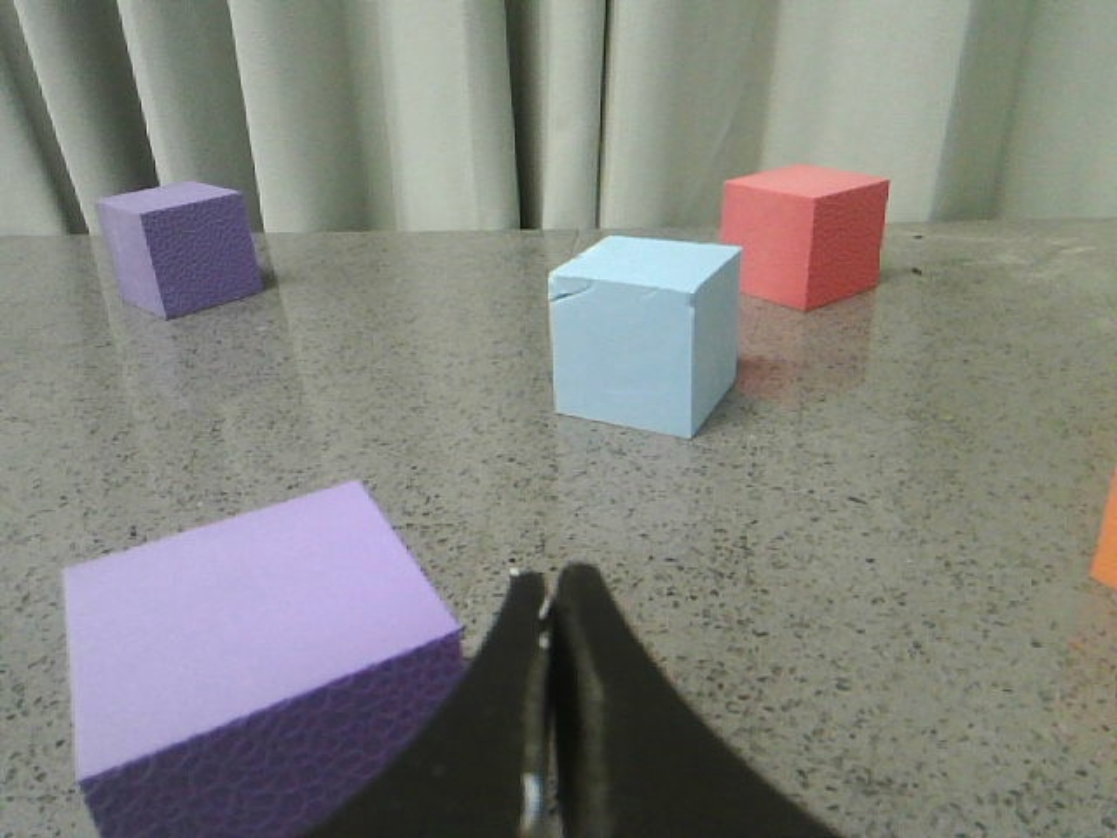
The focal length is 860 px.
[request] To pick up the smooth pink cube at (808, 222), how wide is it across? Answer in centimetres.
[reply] 8.3 cm
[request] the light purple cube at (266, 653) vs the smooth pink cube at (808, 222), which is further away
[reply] the smooth pink cube
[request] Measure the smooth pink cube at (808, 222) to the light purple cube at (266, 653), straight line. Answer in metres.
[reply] 0.359 m
